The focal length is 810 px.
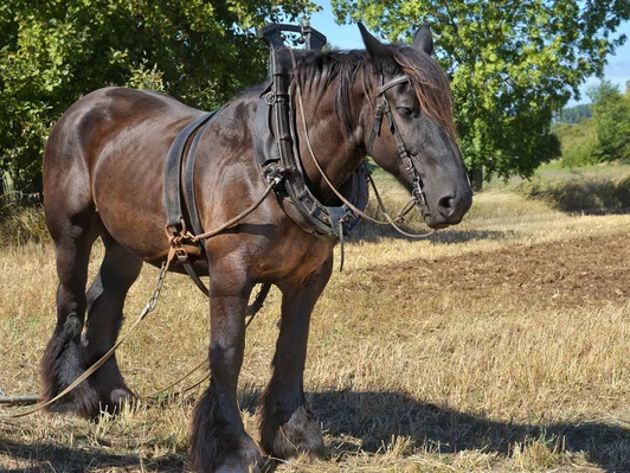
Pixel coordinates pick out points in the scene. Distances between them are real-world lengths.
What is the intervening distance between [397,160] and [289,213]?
59cm

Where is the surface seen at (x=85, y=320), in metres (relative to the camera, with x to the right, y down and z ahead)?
(-1.66, 0.61, 5.88)

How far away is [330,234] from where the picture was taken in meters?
3.89

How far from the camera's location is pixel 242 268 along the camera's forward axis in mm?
4012

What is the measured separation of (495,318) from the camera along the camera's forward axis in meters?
8.43

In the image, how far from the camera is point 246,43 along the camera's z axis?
48.9 feet

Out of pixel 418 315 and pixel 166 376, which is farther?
pixel 418 315

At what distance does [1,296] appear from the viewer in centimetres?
810

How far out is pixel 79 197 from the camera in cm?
533

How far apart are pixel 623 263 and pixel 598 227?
21.4ft

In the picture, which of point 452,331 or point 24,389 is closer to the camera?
point 24,389

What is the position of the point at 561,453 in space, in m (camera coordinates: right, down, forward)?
(1.39, 1.22, 4.56)

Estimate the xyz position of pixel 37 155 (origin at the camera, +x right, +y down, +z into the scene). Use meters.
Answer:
(-4.58, -1.33, 13.40)

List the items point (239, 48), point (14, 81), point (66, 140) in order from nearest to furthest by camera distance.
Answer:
point (66, 140), point (14, 81), point (239, 48)

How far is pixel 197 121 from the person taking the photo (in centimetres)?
462

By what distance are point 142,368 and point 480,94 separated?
1646cm

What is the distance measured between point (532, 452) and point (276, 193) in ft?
6.58

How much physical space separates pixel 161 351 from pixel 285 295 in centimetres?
266

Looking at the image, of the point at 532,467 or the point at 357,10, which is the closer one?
the point at 532,467

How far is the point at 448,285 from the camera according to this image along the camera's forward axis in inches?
422

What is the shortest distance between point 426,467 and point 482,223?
59.0 ft

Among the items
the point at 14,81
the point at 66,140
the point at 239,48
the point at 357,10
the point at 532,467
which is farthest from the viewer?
the point at 357,10

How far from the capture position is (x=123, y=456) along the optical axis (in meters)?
4.54
